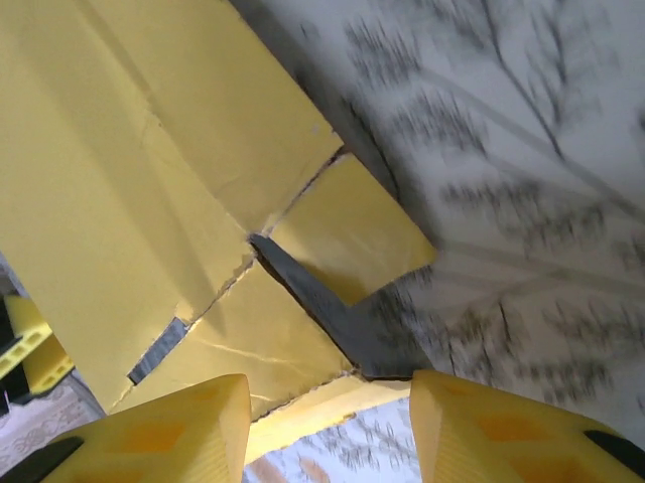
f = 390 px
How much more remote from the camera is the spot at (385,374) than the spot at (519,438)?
by 4.9 cm
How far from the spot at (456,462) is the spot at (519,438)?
Around 1.1 cm, point to point.
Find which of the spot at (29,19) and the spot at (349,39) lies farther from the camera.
It would be the spot at (29,19).
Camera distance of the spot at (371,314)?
10.3 cm from the camera.
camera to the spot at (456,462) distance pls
Looks like 6.3 cm.
